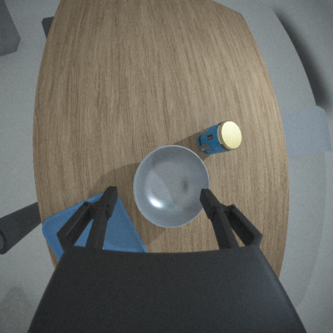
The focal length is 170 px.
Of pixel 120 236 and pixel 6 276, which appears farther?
pixel 6 276

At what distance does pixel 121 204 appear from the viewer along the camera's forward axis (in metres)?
0.376

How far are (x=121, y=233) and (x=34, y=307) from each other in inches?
65.86

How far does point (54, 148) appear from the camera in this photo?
334 millimetres

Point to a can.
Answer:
(219, 138)

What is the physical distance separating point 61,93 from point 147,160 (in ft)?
0.916

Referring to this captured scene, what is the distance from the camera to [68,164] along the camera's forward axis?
0.346 metres

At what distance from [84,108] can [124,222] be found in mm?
299

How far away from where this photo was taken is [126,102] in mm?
402

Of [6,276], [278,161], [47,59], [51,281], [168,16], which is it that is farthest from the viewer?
[6,276]

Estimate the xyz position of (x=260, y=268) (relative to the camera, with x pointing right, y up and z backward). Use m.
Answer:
(0.048, -0.050, -0.064)

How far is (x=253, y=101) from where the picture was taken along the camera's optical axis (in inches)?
22.70

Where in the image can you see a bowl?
(170,186)

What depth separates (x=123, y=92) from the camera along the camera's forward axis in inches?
15.73

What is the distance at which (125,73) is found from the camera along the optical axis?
1.321ft

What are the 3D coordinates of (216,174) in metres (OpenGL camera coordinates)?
(0.150, -0.025, -0.489)

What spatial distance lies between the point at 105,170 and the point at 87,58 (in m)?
0.319

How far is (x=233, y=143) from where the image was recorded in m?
0.378
